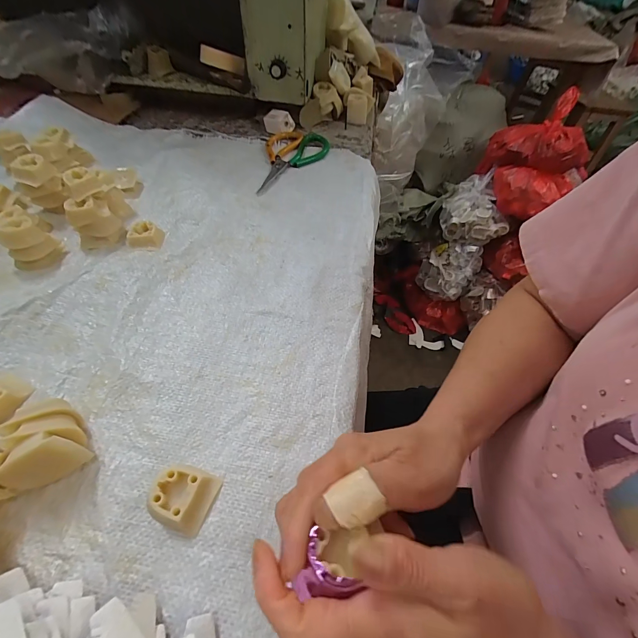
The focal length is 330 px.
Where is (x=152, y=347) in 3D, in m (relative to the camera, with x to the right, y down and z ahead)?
(-0.158, 0.027, 0.318)

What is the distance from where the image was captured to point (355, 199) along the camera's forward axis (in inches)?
19.05

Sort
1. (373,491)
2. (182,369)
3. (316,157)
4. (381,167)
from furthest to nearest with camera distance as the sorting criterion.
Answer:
(381,167) > (316,157) > (182,369) > (373,491)

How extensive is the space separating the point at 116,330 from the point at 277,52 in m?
0.51

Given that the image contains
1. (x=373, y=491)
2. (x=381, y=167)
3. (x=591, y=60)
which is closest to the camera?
(x=373, y=491)

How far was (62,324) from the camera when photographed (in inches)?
12.85

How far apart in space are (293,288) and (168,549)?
24.7cm

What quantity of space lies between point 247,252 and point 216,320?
10.5cm

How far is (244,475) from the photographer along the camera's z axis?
9.96 inches

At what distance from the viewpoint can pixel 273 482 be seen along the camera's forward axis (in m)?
0.25

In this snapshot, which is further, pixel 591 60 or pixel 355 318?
pixel 591 60

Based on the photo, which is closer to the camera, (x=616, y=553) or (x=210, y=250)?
(x=616, y=553)

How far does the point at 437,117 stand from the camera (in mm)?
1178

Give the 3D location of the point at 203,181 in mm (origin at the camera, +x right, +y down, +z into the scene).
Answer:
(-168, -199, 485)

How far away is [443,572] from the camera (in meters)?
0.14

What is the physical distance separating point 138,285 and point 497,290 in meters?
1.09

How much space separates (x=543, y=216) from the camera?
0.28 meters

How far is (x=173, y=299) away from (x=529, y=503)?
35.5 cm

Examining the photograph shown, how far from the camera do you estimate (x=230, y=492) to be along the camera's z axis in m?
0.25

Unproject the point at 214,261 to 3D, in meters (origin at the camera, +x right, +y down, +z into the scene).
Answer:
(-0.123, -0.067, 0.393)

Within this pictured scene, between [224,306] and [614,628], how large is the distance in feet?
1.18

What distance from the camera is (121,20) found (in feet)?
1.88
